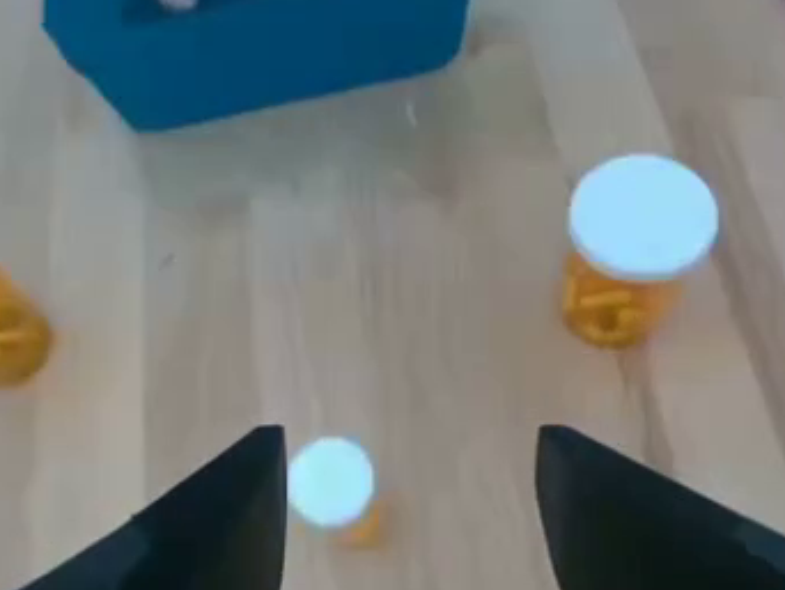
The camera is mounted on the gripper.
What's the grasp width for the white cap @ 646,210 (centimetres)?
roughly 4.5 cm

